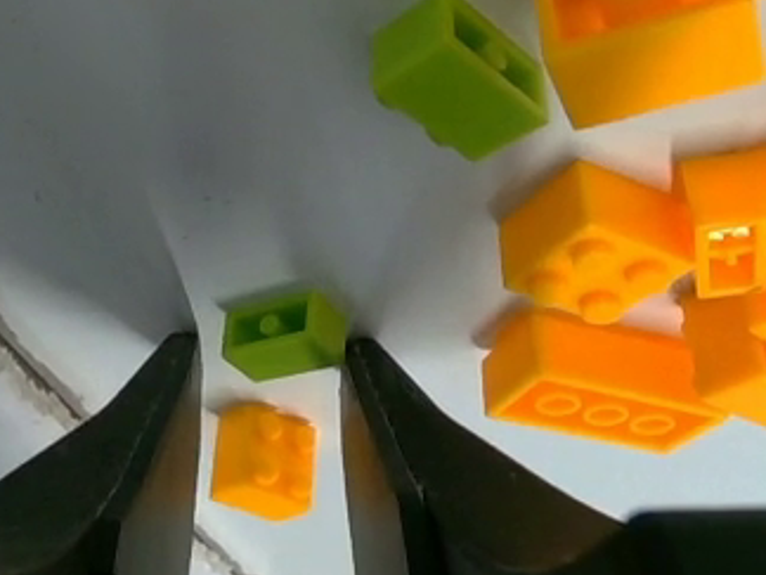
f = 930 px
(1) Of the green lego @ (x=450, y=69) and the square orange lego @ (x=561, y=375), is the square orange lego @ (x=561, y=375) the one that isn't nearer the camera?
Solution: yes
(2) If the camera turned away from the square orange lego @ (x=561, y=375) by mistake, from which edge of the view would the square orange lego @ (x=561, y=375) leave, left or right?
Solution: right
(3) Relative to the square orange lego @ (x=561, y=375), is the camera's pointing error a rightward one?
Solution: no
